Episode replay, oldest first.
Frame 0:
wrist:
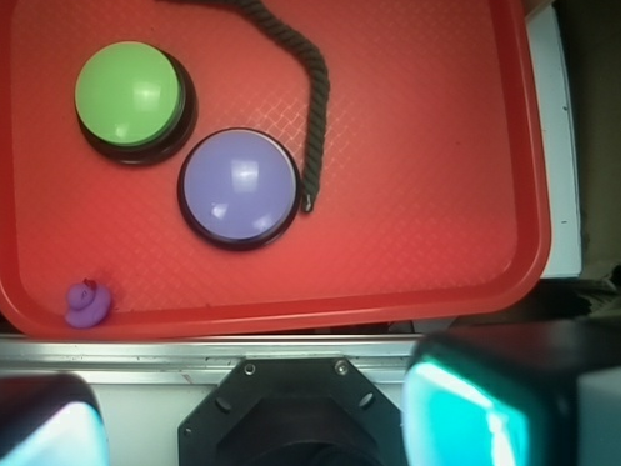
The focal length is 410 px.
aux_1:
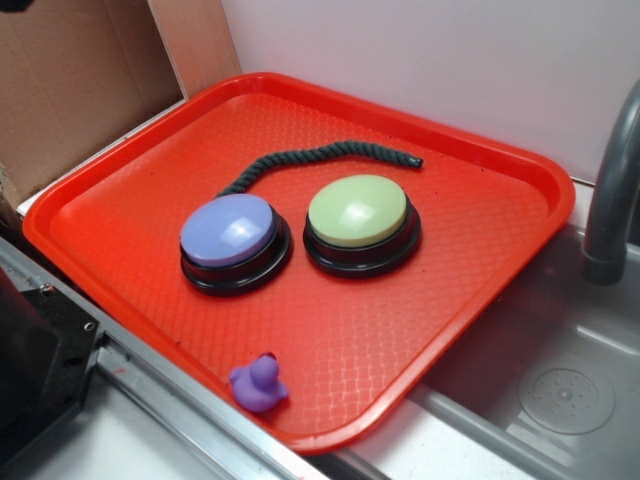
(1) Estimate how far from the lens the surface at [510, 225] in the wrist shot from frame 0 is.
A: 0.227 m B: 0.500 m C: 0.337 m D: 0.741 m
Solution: C
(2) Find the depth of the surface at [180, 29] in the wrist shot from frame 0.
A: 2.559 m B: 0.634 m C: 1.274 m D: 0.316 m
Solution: D
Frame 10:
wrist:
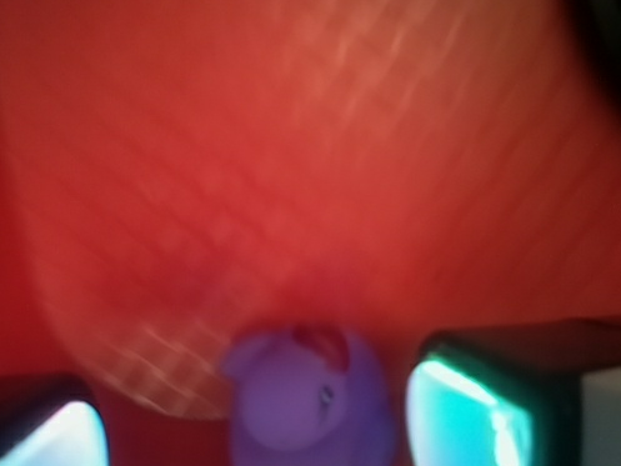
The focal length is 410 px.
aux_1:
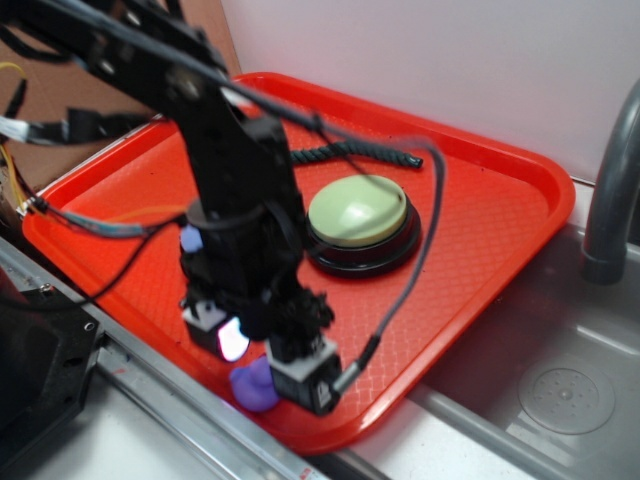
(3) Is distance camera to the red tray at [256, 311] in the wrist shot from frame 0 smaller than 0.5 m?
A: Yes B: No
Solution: A
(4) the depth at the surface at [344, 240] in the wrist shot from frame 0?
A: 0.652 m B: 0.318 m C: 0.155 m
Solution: B
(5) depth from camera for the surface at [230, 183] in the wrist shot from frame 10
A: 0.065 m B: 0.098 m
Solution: B
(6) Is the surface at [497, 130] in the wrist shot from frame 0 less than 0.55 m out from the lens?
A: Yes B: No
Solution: A
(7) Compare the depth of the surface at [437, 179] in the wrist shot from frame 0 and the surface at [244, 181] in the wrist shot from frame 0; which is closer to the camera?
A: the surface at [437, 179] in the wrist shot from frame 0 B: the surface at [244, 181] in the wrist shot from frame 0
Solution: B
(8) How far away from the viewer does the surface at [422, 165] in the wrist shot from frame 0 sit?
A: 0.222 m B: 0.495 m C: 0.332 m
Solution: C
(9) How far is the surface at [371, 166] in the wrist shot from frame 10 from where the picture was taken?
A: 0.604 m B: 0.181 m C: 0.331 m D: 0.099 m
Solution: D
